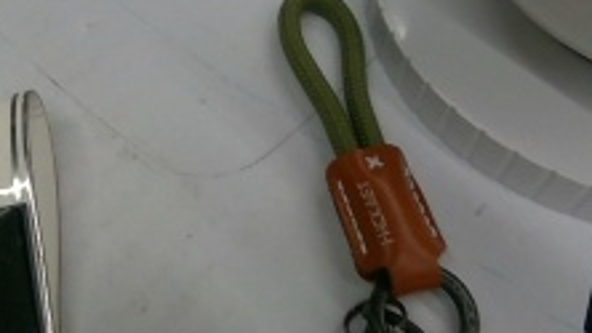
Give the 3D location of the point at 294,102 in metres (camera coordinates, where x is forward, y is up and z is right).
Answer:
(0.180, 0.019, -0.001)

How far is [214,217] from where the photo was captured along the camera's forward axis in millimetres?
161

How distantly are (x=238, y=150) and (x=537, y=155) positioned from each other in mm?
81

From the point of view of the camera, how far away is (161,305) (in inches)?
5.81

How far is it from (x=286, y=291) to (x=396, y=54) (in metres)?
0.078

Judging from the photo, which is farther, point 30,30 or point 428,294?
point 30,30

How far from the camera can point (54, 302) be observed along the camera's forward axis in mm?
144

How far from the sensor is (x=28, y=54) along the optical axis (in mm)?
190

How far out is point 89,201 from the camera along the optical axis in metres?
0.163

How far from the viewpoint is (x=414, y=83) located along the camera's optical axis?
6.81 inches

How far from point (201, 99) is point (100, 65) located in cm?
3.7

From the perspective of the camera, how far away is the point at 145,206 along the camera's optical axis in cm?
16.2

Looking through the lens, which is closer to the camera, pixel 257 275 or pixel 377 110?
pixel 257 275

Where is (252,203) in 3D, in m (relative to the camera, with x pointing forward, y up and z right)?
(0.163, -0.011, -0.013)

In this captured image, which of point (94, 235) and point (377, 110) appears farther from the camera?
point (377, 110)

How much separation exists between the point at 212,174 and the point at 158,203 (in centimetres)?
1.8

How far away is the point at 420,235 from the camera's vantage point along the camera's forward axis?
14.7 centimetres
